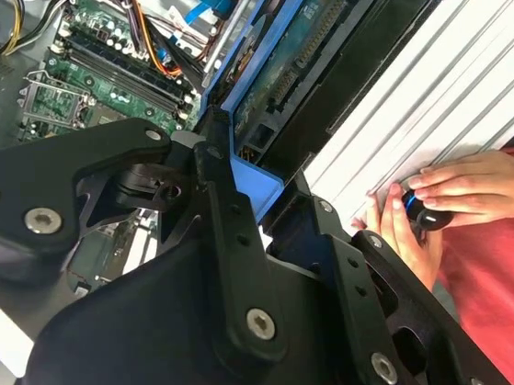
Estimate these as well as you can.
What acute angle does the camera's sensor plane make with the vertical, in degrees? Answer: 55
